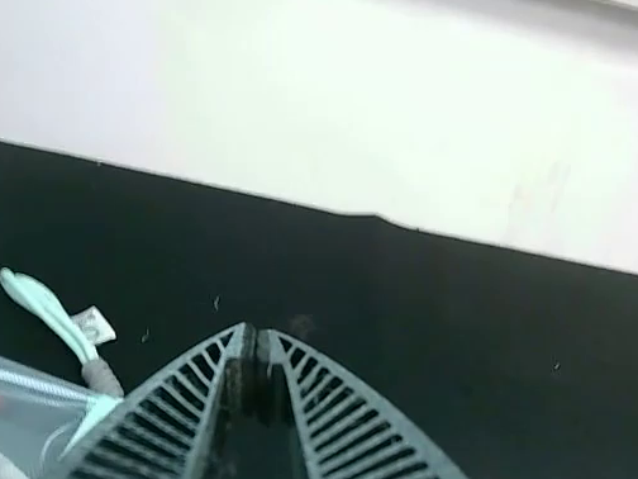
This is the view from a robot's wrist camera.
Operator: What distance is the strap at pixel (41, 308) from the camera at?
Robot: 38.3 cm
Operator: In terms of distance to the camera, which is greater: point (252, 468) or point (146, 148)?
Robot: point (146, 148)
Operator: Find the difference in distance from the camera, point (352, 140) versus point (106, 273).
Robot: 18.0 cm
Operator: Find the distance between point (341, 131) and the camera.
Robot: 60.1 cm
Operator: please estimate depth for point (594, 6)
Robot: 54.6 cm
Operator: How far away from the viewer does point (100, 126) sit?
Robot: 58.9 cm
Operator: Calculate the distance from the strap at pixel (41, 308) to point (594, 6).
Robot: 54.2 cm
